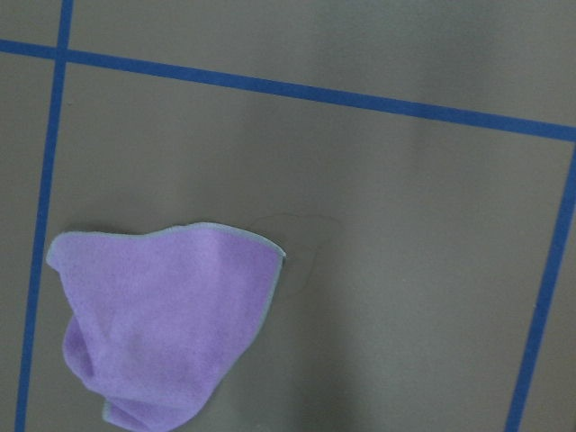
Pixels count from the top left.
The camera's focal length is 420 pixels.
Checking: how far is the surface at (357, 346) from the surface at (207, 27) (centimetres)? 27.3
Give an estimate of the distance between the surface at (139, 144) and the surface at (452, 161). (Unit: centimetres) 24.2
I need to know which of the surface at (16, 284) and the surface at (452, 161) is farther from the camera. surface at (16, 284)
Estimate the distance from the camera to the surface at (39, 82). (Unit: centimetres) 34.3
